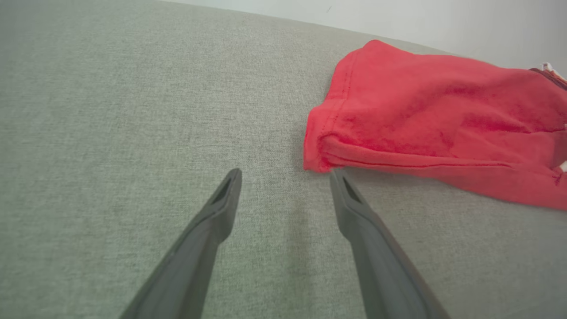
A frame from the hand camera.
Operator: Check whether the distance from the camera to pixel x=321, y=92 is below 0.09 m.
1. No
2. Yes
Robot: 1
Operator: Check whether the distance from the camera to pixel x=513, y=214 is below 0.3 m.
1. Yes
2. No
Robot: 1
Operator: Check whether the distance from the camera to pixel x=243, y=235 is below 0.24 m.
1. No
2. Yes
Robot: 2
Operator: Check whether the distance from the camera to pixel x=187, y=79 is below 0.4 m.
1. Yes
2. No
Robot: 1
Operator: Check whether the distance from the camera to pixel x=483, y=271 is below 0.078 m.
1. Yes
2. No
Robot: 2
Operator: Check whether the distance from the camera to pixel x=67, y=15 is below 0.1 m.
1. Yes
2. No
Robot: 2
